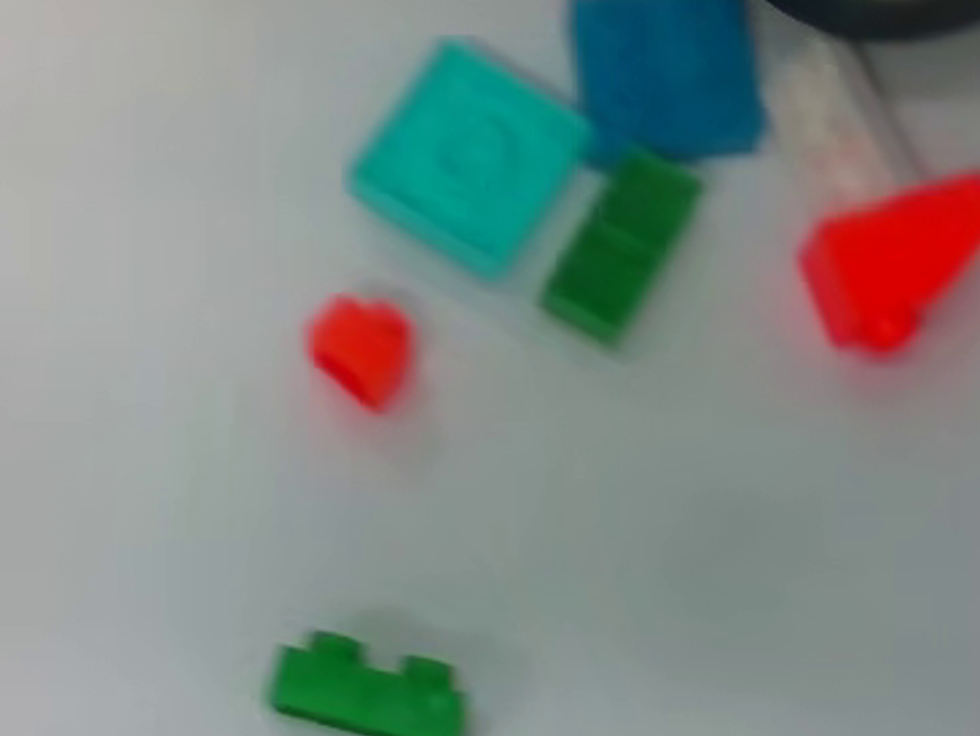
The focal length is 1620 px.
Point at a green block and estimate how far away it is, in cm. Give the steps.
Pixel: (326, 683)
Opposite edges: (278, 666), (465, 715)
Apparent span = sqrt((465 - 278)^2 + (715 - 666)^2) = 193 px
Real span ≈ 3.1 cm
Depth = focal length * real span / apparent span = 1620 * 3.1 / 193 = 26.0 cm
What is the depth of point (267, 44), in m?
0.305
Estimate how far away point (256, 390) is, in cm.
28.7
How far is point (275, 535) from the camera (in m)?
0.280
